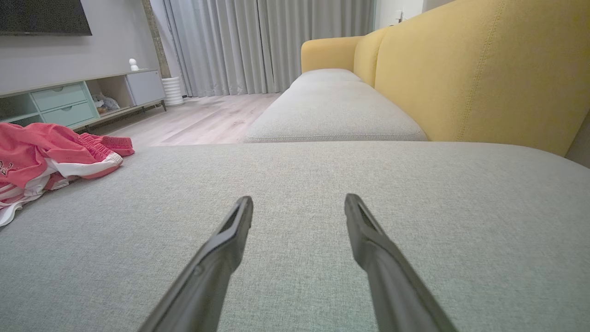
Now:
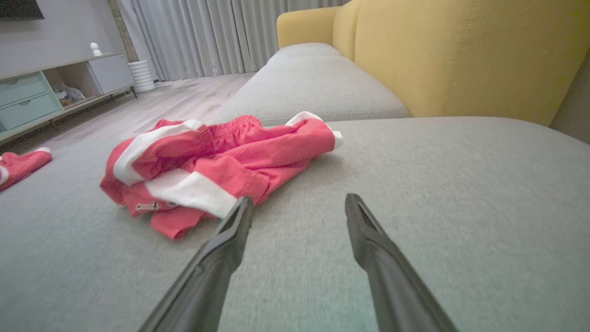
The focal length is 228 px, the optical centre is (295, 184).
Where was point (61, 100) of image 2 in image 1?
[99, 108]
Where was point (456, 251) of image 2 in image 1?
[468, 250]
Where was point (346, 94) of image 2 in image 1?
[368, 117]
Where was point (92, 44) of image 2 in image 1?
[131, 60]
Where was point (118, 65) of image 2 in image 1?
[152, 80]
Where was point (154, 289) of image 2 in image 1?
hidden
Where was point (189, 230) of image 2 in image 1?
hidden
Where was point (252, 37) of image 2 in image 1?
[277, 60]
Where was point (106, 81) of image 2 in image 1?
[140, 94]
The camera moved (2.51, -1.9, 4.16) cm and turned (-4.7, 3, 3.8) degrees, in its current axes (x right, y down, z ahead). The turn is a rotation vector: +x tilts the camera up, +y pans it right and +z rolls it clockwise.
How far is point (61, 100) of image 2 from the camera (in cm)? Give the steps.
Match in image 1: (99, 108)
Lens distortion: too large to triangulate
Depth by eye ≈ 198.5 cm
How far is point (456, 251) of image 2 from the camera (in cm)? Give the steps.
Match in image 1: (468, 250)
Lens distortion: small
With the camera's turn undone = (468, 250) rotated by (4.7, -3, -3.8) degrees = (450, 218)
Shift in y = 218 - 251 = -33 px
Pixels from centre = 218 - 184 = 34 px
Depth = (focal length × move down - pixels from centre × move ahead) / shift = (228 × (-1.9) - 34 × 4.16) / (-33) = (-433.2 - 141.44) / (-33) = -574.64 / (-33) = 17.4 cm
